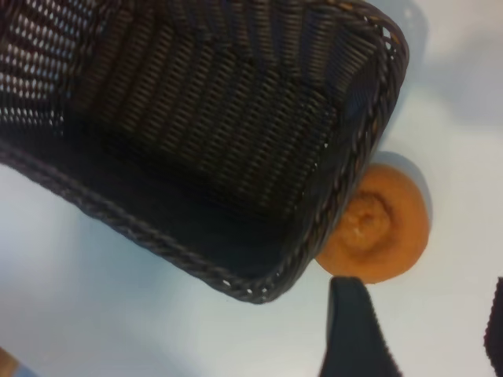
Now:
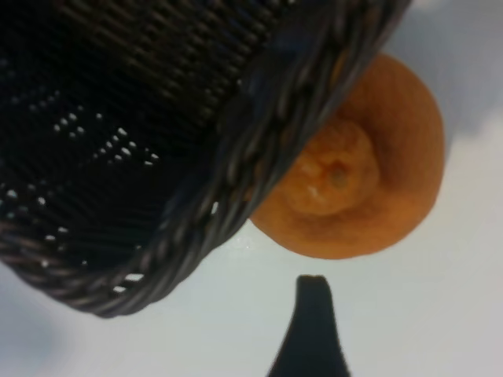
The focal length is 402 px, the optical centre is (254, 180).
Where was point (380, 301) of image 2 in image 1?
[417, 312]
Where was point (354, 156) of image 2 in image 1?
[374, 211]
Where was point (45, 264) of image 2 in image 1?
[229, 279]
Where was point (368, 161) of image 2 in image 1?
[382, 213]
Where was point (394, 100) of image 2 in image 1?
[388, 182]
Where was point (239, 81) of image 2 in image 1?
[303, 189]
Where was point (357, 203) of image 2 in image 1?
[382, 238]
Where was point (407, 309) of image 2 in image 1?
[435, 315]
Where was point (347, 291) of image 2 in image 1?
[394, 309]
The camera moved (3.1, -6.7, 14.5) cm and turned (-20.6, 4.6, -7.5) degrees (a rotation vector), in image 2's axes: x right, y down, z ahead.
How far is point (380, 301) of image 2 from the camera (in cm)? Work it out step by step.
Same point in image 1: (417, 312)
Lens distortion: small
With the camera's turn undone = (417, 312) rotated by (20.6, -4.6, 7.5) degrees = (365, 178)
Disparity in y = 178 - 301 = -123 px
Pixels from centre = 178 - 180 = -2 px
Depth = (focal length * move down - pixels from centre * move ahead) / disparity = (402 * (-6.7) - (-2) * 14.5) / (-123) = (-2693.4 - (-29)) / (-123) = -2664.4 / (-123) = 21.7 cm
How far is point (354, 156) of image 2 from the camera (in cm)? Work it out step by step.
Same point in image 1: (374, 211)
Lens distortion: small
With the camera's turn undone = (374, 211) rotated by (20.6, -4.6, 7.5) degrees = (347, 78)
Disparity in y = 78 - 156 = -78 px
Pixels from centre = 78 - 180 = -102 px
Depth = (focal length * move down - pixels from centre * move ahead) / disparity = (402 * (-6.7) - (-102) * 14.5) / (-78) = (-2693.4 - (-1479)) / (-78) = -1214.4 / (-78) = 15.6 cm
